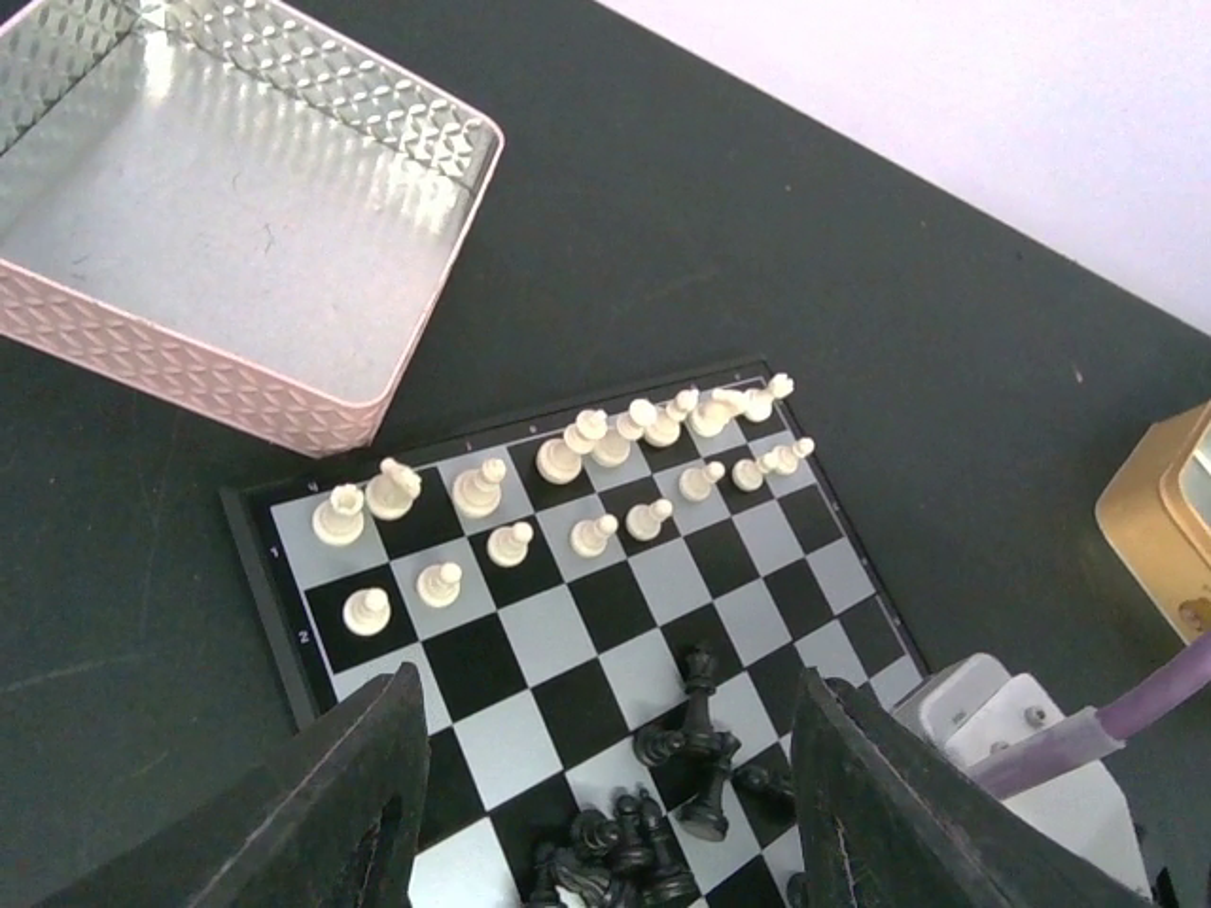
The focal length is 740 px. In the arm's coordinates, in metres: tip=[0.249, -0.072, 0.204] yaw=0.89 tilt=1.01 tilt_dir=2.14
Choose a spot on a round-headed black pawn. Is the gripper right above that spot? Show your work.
Round-headed black pawn: pixel (657, 746)
Where the gripper would land: (358, 798)
Gap right in the image ≈ 0.103 m
Gap up in the image ≈ 0.020 m
Image right, in the arm's axes = (cos(yaw), sin(yaw)) = (cos(0.89), sin(0.89)) = (0.629, 0.777)
Image up, in the arm's axes = (-sin(yaw), cos(yaw)) = (-0.777, 0.629)
Move = gap right · image right + gap up · image up = 0.103 · (0.629, 0.777) + 0.020 · (-0.777, 0.629) = (0.049, 0.093) m
Target = tip + move = (0.249, -0.072) + (0.049, 0.093) = (0.298, 0.021) m
Distance to move = √(0.049² + 0.093²) = 0.105 m
Lined up (within 0.02 m)? 0.105 ≥ 0.02, so no
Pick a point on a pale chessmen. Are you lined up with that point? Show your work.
Pale chessmen: pixel (337, 521)
Where the gripper would land: (358, 798)
Gap right in the image ≈ -0.025 m
Gap up in the image ≈ 0.087 m
Image right, in the arm's axes = (cos(yaw), sin(yaw)) = (cos(0.89), sin(0.89)) = (0.629, 0.777)
Image up, in the arm's axes = (-sin(yaw), cos(yaw)) = (-0.777, 0.629)
Move = gap right · image right + gap up · image up = -0.025 · (0.629, 0.777) + 0.087 · (-0.777, 0.629) = (-0.083, 0.035) m
Target = tip + move = (0.249, -0.072) + (-0.083, 0.035) = (0.166, -0.037) m
Distance to move = √((-0.083)² + 0.035²) = 0.090 m
Lined up (within 0.02 m)? 0.090 ≥ 0.02, so no
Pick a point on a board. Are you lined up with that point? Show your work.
Board: pixel (553, 657)
Where the gripper would land: (358, 798)
Gap right in the image ≈ 0.063 m
Gap up in the image ≈ 0.052 m
Image right, in the arm's axes = (cos(yaw), sin(yaw)) = (cos(0.89), sin(0.89)) = (0.629, 0.777)
Image up, in the arm's axes = (-sin(yaw), cos(yaw)) = (-0.777, 0.629)
Move = gap right · image right + gap up · image up = 0.063 · (0.629, 0.777) + 0.052 · (-0.777, 0.629) = (-0.001, 0.082) m
Target = tip + move = (0.249, -0.072) + (-0.001, 0.082) = (0.248, 0.010) m
Distance to move = √((-0.001)² + 0.082²) = 0.082 m
Lined up (within 0.02 m)? 0.082 ≥ 0.02, so no
